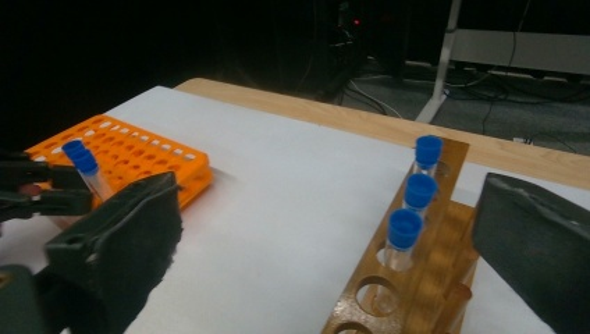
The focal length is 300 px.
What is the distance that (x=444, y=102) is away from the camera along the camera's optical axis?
166.3 cm

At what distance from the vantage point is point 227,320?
246mm

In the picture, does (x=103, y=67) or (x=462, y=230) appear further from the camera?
(x=103, y=67)

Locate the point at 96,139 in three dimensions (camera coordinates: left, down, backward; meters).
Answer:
(0.265, -0.036, -0.402)

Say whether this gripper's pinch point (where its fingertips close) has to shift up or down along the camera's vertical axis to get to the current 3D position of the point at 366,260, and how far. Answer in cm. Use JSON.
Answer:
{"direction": "down", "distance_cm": 5.0}

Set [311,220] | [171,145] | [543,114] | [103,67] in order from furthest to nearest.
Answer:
[543,114] > [103,67] > [171,145] > [311,220]

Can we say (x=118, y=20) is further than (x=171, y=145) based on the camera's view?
Yes

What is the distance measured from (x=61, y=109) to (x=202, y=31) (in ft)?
2.62

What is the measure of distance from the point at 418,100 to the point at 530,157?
1.45 metres

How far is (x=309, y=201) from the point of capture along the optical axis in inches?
13.44

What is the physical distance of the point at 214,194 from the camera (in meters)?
0.37

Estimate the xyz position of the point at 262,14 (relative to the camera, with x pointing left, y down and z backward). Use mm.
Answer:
(157, -744, -1477)

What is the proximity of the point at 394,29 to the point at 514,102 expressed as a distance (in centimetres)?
74.4

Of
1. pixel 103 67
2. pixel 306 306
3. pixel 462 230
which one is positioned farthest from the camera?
pixel 103 67

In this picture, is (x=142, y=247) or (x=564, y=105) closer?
(x=142, y=247)

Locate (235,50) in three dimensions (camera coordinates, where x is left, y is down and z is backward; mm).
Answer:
(315, -623, -1625)

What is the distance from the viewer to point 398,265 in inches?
6.60

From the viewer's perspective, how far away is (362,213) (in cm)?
31.9

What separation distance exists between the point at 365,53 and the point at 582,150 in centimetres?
131.2

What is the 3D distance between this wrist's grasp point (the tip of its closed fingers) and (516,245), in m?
0.06

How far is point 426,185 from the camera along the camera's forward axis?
0.559 feet

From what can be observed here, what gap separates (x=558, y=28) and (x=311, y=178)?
1.83 meters

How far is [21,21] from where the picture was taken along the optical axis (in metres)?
0.85

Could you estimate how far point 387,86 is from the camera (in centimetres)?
189.7

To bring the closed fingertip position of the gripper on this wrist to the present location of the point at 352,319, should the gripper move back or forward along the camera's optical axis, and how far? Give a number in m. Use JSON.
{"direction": "forward", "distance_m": 0.042}

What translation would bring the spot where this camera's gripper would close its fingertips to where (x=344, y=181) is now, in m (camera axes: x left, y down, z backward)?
(-0.050, 0.011, -0.247)
